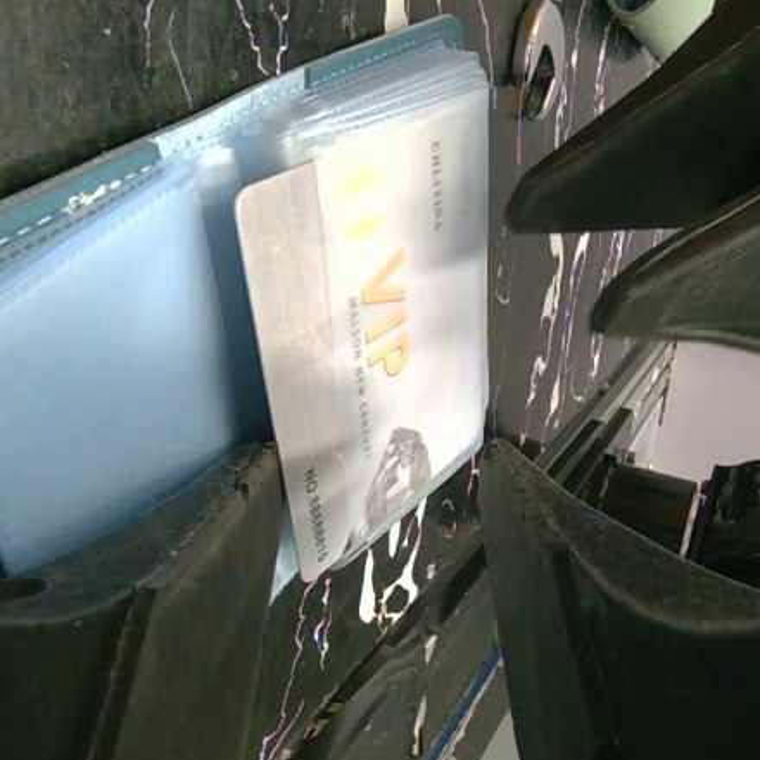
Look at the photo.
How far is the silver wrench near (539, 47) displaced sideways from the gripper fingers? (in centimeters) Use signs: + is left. -4.9
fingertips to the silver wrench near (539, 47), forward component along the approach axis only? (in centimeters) 13.9
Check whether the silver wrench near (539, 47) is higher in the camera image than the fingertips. yes
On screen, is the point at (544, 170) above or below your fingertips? above
